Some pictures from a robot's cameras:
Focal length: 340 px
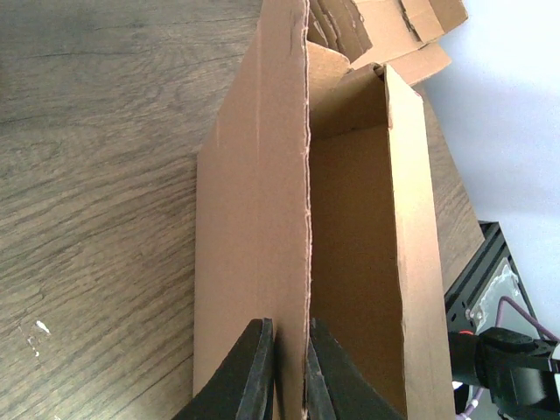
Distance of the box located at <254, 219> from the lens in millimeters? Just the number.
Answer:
135
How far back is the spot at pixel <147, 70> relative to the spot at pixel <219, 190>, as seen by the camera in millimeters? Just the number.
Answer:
94
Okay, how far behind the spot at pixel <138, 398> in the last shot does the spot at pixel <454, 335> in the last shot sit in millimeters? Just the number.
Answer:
194
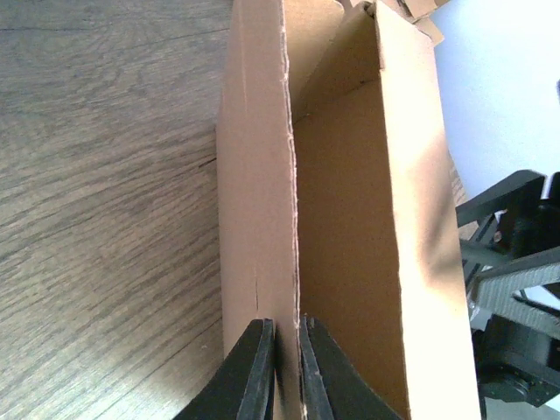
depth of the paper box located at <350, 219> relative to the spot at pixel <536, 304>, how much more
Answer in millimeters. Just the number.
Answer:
93
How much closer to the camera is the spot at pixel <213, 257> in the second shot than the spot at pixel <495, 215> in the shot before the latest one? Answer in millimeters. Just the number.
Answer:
357
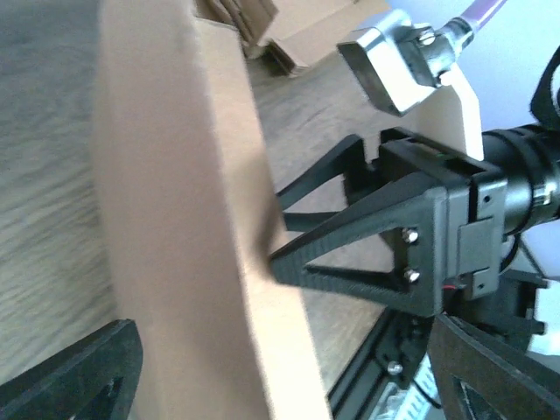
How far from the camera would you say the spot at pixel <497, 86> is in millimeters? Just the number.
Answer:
531
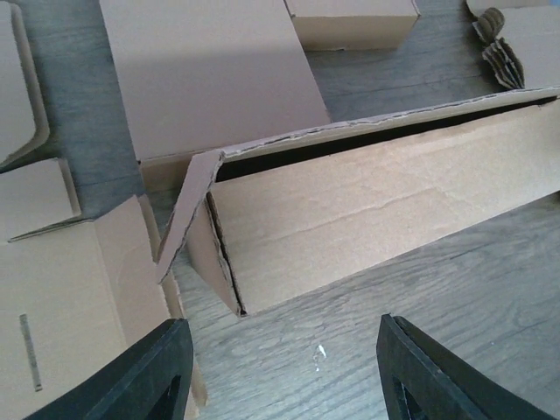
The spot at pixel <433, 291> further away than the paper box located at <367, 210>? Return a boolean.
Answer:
true
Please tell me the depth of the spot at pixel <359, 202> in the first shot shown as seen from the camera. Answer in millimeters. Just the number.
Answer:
231
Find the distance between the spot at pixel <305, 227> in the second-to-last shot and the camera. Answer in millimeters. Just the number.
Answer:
221
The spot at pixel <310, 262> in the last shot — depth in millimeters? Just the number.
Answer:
154
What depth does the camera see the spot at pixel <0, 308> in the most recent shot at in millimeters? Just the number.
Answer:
265
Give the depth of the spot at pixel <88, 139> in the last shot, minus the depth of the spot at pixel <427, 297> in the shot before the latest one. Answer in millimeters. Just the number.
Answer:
173
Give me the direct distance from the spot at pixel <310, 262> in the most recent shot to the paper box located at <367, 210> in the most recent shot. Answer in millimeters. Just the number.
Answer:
39
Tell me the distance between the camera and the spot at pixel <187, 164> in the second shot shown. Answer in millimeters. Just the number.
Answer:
299
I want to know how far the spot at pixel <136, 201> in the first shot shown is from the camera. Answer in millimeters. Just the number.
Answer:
284
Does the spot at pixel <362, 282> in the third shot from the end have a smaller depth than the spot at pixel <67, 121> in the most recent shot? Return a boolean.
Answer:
true
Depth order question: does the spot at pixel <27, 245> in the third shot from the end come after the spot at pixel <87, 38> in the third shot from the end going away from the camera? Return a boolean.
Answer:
false
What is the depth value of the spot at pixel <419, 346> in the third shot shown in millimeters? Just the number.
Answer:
440
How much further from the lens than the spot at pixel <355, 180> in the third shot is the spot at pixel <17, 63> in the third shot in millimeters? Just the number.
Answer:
79
